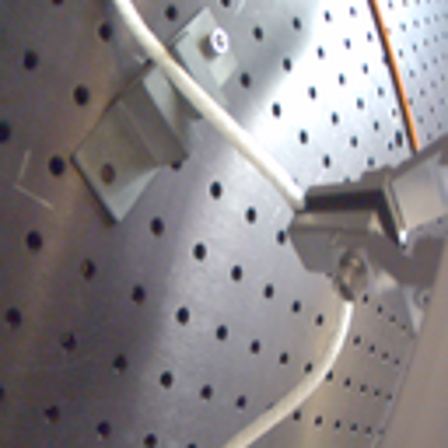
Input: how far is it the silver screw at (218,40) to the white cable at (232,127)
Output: 6.2 cm
